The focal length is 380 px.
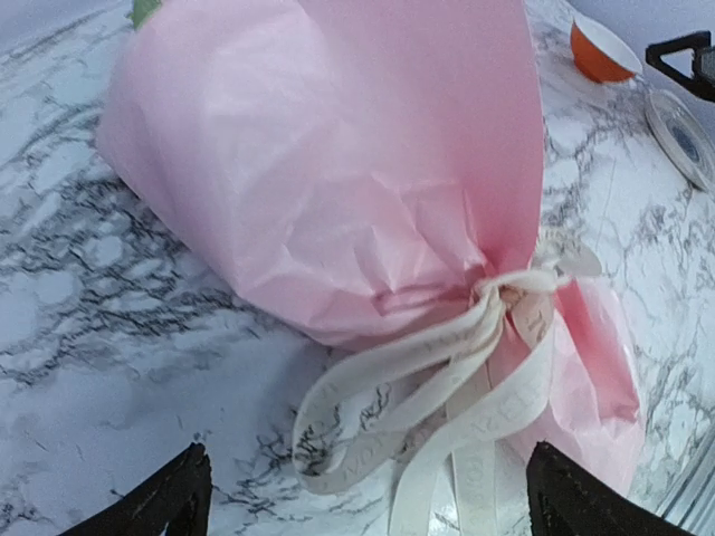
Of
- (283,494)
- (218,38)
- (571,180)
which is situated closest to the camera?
(218,38)

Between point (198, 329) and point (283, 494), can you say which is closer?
point (283, 494)

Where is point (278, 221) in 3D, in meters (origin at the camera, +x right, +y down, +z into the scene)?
(-0.041, -0.026, 0.175)

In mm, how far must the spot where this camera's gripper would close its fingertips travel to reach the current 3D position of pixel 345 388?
109

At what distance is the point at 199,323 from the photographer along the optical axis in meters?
0.200

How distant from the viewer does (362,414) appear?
19.9 centimetres

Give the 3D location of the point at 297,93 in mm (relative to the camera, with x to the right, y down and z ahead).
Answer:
(-31, -84, 158)

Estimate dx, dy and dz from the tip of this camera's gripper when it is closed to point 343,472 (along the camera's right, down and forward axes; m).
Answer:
(-0.012, 0.053, 0.092)

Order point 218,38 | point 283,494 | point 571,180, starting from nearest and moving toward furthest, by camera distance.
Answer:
point 218,38
point 283,494
point 571,180

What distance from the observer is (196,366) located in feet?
0.624

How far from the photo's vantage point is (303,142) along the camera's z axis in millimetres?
167

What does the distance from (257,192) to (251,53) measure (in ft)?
0.217

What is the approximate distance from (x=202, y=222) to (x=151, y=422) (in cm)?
11.3

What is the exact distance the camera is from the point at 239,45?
142 mm

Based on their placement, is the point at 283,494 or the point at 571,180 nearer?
the point at 283,494

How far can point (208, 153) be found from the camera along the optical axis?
6.03 inches

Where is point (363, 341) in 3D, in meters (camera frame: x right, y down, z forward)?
(0.000, 0.033, 0.189)

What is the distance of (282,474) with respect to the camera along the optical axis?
0.178 meters

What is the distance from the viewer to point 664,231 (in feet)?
1.047

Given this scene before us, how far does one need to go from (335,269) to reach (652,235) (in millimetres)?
340

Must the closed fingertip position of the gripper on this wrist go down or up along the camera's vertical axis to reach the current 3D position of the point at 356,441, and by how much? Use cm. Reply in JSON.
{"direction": "down", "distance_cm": 3.8}

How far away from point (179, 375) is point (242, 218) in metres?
0.096

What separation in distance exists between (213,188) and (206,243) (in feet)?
0.089

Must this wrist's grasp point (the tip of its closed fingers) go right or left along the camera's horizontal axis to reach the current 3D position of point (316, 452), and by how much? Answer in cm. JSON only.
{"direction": "left", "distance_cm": 2.7}

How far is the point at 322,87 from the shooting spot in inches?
6.27

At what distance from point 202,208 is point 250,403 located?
10.5 cm

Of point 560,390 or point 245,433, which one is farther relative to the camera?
point 245,433
